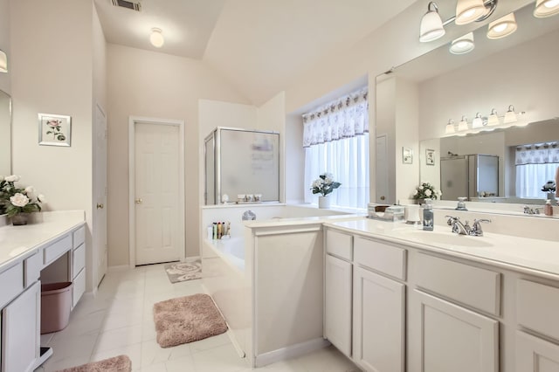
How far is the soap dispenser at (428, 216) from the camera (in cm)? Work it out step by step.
Edge pixels: (428, 198), (428, 230)
Real size ~ 19.8 cm
Size in the image = 230 - 198 = 32 px
Focal length ~ 260 px
Distance from the camera = focal length * real size / size in the image = 260 * 19.8 / 32 = 160.9 cm
